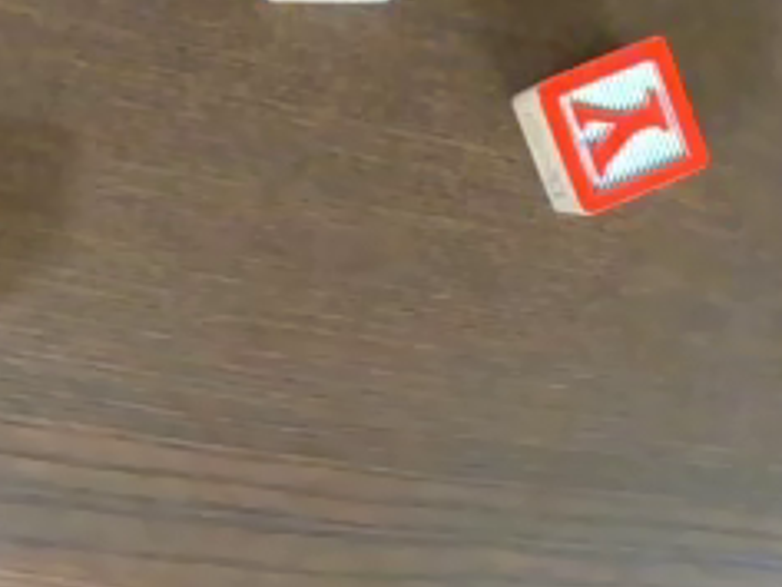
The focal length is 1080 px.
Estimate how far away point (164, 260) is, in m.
0.256
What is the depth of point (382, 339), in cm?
26.2
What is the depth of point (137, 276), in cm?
25.6
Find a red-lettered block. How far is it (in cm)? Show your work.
Location: (608, 114)
Opposite edges: (586, 67), (638, 196)
Size in pixels = sqrt((638 - 586)**2 + (196 - 67)**2) = 139 px
True size ~ 3.0 cm
Depth = focal length * true size / size in pixels = 1080 * 3.0 / 139 = 23.3 cm
